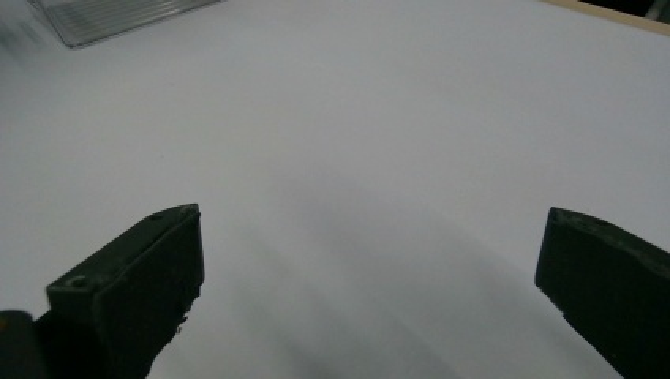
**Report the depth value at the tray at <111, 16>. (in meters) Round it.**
Depth: 0.31 m.

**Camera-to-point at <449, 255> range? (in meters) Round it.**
The camera is 0.15 m from the point at <449, 255>.

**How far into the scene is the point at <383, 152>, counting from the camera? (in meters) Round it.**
That's 0.19 m.

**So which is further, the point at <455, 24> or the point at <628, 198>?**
The point at <455, 24> is farther.

